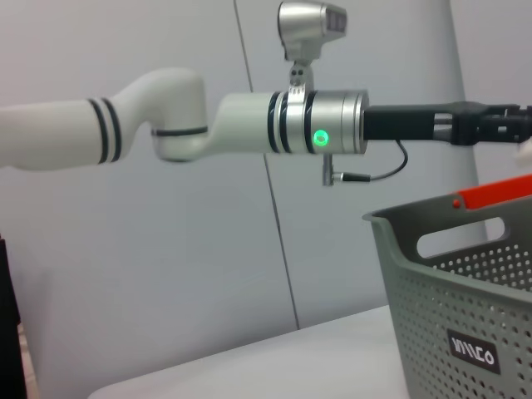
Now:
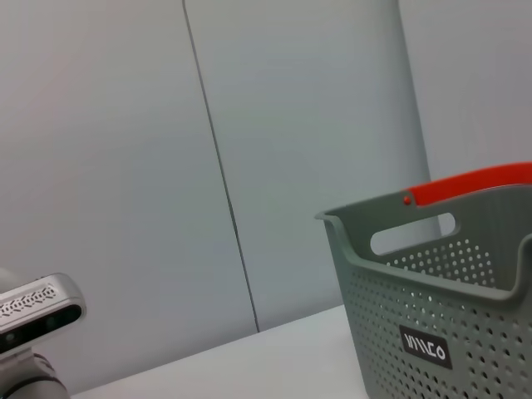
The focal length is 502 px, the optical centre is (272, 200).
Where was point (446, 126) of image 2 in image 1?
hidden
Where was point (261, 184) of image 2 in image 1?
[306, 183]
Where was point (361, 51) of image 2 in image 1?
[410, 52]
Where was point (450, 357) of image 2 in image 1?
[498, 363]
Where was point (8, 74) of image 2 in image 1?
[69, 73]
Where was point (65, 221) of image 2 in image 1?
[118, 215]
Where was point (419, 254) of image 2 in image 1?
[466, 258]
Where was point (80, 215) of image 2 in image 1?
[132, 209]
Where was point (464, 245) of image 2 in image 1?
[513, 250]
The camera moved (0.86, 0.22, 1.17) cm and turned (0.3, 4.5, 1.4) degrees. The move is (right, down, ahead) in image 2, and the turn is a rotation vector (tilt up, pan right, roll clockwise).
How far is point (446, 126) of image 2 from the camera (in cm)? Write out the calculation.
Match in image 1: hidden, so can't triangulate
Depth by eye: about 80.6 cm
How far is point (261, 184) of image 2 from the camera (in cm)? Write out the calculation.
Match in image 1: (306, 183)
Lens distortion: small
Without the rotation = (306, 183) rotated by (-0.3, -4.5, -1.4) degrees = (266, 185)
Shift in x = 266 - 261 = 5 px, too small to triangulate
Depth by eye: about 83.1 cm
